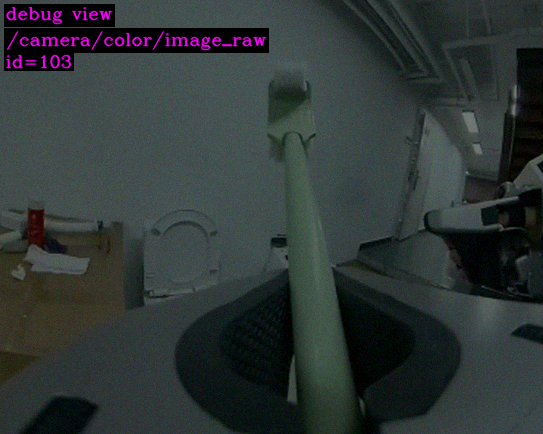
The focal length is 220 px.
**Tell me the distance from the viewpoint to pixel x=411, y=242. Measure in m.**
3.0 m

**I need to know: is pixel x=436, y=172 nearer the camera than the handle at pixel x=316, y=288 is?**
no

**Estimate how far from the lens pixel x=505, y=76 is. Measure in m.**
1.3 m

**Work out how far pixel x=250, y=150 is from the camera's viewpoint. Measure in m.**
1.3 m

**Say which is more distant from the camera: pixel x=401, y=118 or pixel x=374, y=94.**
pixel x=401, y=118

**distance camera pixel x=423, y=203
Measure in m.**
3.2 m

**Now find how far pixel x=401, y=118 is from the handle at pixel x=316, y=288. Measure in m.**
2.9 m

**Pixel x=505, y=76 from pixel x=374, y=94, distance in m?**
1.7 m

